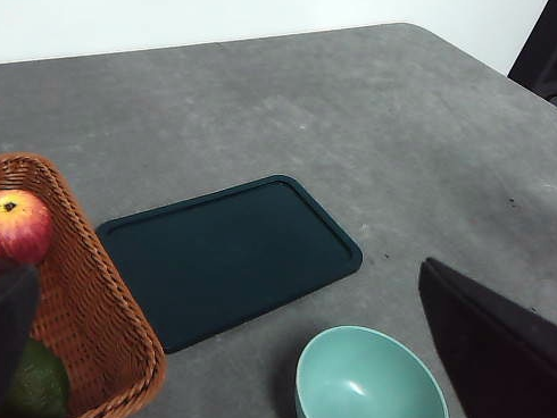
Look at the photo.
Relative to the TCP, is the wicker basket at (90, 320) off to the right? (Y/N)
N
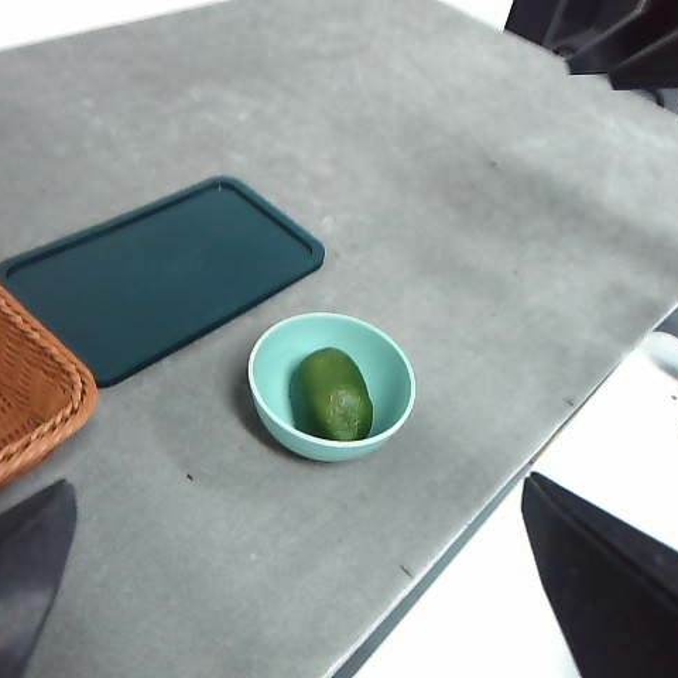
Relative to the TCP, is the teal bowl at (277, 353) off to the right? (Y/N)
N
